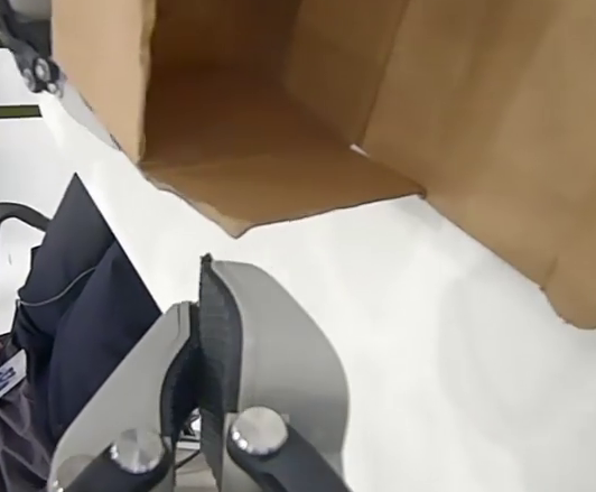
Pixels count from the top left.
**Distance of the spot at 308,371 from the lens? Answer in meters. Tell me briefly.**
Somewhere near 0.094 metres.

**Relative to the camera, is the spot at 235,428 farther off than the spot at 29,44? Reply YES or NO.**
NO

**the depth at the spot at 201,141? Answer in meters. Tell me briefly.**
Looks like 0.166 metres.

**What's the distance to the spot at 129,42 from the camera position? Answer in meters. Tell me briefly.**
It's roughly 0.137 metres from the lens.

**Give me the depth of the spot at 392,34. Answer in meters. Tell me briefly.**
About 0.169 metres.

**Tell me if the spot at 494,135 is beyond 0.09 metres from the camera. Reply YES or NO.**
YES

